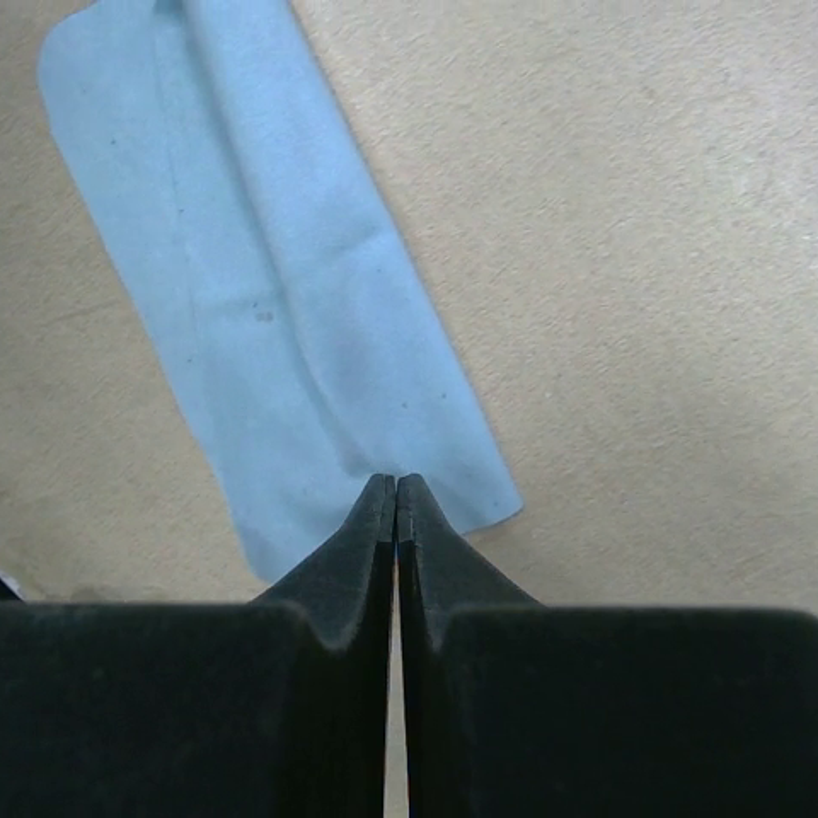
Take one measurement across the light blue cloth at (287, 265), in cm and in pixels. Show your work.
Real size ≈ 6.3 cm
Edges: (147, 330), (391, 218)
Size in the image = √((391 - 147)² + (330 - 218)²) = 268 px
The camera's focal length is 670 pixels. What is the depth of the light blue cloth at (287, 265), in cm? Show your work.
Distance = focal length · real size / size in the image = 670 · 6.3 / 268 = 15.8 cm
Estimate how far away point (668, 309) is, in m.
0.14
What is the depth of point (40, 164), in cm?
15.1
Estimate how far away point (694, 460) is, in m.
0.15
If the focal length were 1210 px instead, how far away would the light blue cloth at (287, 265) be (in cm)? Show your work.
Distance = focal length · real size / size in the image = 1210 · 6.3 / 268 = 28.4 cm
